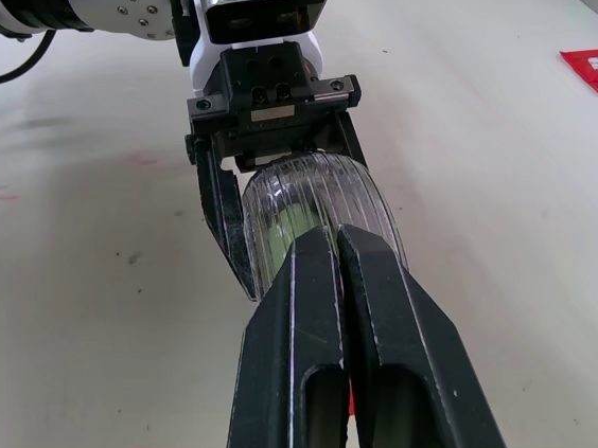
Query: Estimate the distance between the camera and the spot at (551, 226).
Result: Roughly 25.3 centimetres.
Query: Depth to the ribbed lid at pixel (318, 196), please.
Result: Roughly 12.8 centimetres.
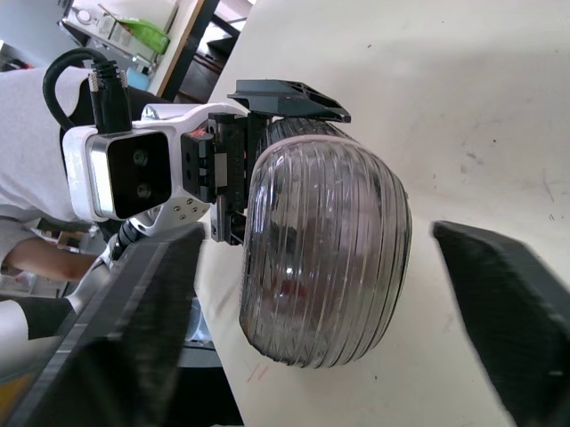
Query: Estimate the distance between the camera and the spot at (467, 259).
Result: Roughly 8.5 centimetres.
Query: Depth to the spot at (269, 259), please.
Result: Roughly 10.5 centimetres.
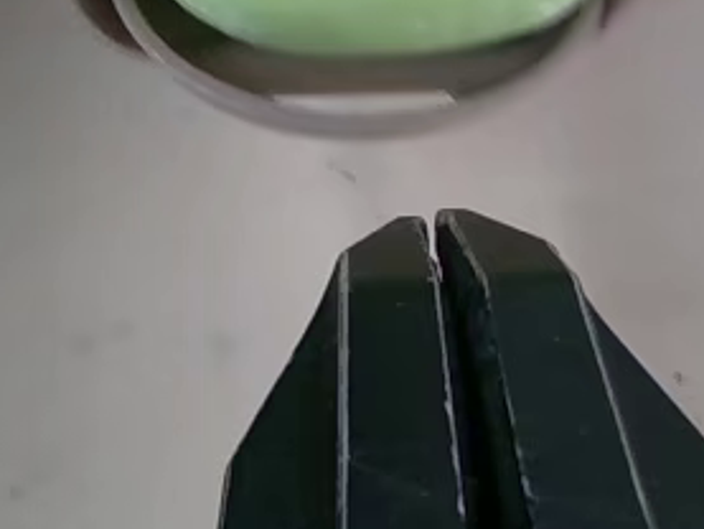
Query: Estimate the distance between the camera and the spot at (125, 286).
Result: Roughly 13.3 centimetres.
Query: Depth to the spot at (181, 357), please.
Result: Roughly 13.1 centimetres.
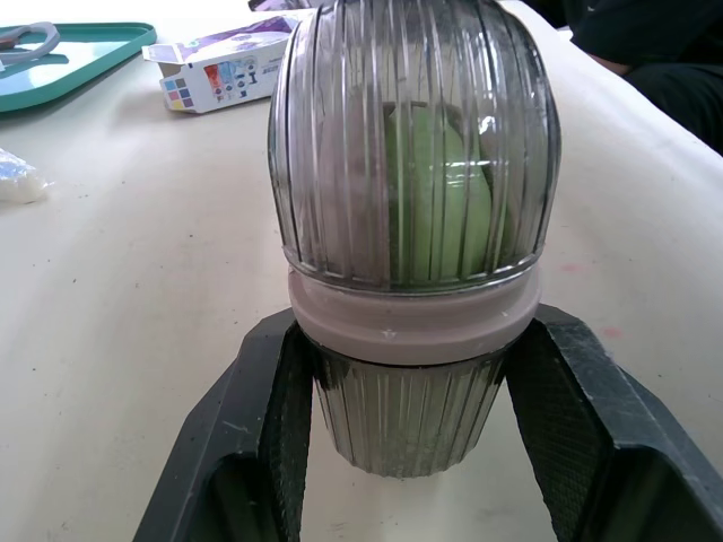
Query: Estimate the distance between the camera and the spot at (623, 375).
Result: Roughly 6.3 centimetres.
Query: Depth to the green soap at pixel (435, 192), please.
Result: Roughly 5.8 centimetres.
